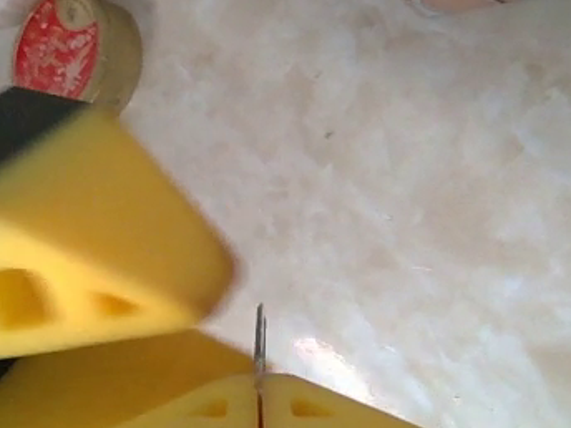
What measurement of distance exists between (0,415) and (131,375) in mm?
26

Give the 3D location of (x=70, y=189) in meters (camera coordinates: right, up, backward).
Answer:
(-0.031, 0.003, -0.092)

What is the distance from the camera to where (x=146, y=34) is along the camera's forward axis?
452 mm

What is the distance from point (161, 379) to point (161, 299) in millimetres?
36

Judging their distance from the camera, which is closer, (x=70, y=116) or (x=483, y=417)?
(x=70, y=116)

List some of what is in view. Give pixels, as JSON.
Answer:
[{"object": "key", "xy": [259, 335]}]

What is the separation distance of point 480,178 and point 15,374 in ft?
0.813

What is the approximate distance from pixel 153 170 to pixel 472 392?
0.260 meters

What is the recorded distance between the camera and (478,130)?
0.325 metres

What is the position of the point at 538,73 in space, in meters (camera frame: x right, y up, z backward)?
(0.120, 0.067, -0.311)

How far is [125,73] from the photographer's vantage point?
1.449 ft

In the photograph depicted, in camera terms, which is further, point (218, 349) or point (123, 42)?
point (123, 42)

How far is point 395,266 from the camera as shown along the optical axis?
1.129 feet

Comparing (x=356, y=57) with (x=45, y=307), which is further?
(x=356, y=57)

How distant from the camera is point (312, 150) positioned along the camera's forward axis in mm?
374

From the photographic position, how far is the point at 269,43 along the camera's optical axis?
0.395 meters

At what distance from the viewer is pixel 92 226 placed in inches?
3.55

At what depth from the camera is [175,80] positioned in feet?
1.425
